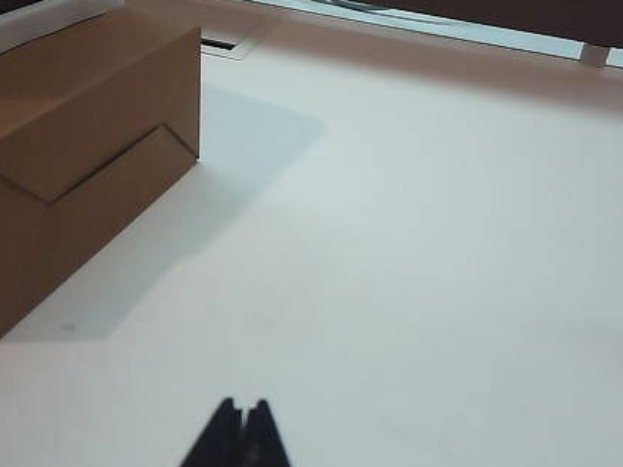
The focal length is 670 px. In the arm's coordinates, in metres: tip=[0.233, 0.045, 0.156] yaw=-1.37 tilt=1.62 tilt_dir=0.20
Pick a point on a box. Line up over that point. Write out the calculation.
Box: pixel (8, 170)
Where the gripper would land: below the picture
Error right in the picture ≈ -0.104 m
Error up in the picture ≈ 0.159 m
Picture right, in the arm's axes = (cos(yaw), sin(yaw)) = (cos(-1.37), sin(-1.37)) = (0.199, -0.980)
Picture up, in the arm's axes = (-sin(yaw), cos(yaw)) = (0.980, 0.199)
Move = error right · picture right + error up · picture up = -0.104 · (0.199, -0.980) + 0.159 · (0.980, 0.199) = (0.135, 0.134) m
New position = tip + move = (0.233, 0.045) + (0.135, 0.134) = (0.368, 0.179) m
Distance to move = √(0.135² + 0.134²) = 0.190 m
Lined up before the move (within 0.02 m)? 0.190 ≥ 0.02, so no
